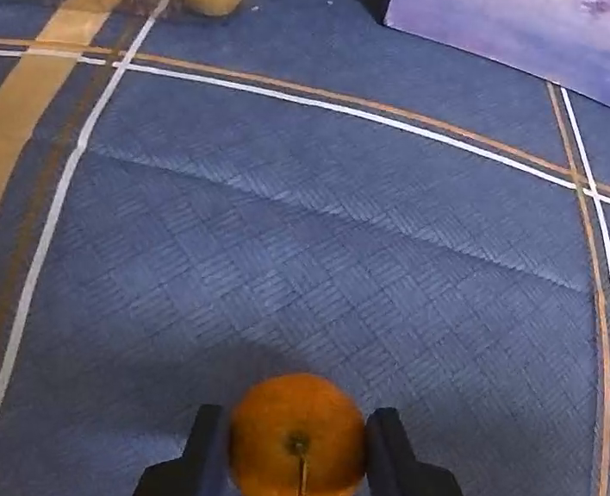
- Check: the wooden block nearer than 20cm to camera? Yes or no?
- This image doesn't seem to have a wooden block in it.
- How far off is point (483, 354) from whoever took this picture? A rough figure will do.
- 16cm
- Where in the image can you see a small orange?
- (296, 448)
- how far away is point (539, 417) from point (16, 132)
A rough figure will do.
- 20cm
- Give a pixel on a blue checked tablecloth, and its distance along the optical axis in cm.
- (283, 226), 17cm
